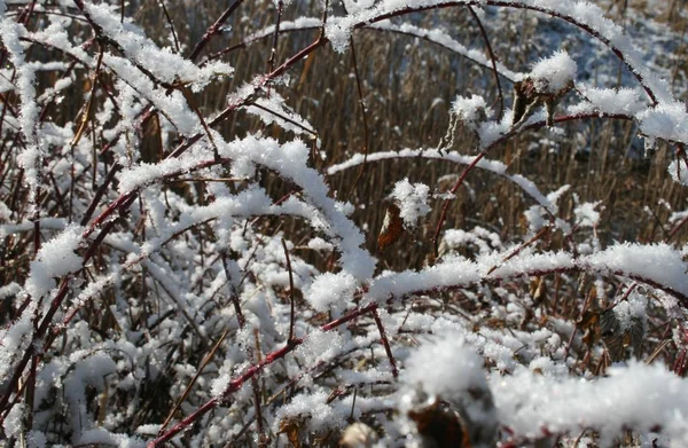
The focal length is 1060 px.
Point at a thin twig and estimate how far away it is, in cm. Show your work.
Pixel: (492, 61)
Endpoints: (469, 6), (500, 118)
Apparent span = sqrt((500 - 469)^2 + (118 - 6)^2) = 116 px
Physical span: about 9.3 cm
Distance = focal length * physical span / apparent span = 1060 * 9.3 / 116 = 85.0 cm
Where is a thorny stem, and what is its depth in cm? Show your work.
Pixel: (492, 146)
Endpoints: (432, 237), (616, 114)
Apparent span = sqrt((616 - 432)^2 + (237 - 114)^2) = 221 px
Physical span: about 16.5 cm
Distance = focal length * physical span / apparent span = 1060 * 16.5 / 221 = 79.1 cm
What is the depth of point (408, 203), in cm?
81.6
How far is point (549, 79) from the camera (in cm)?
72.9
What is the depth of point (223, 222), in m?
0.823
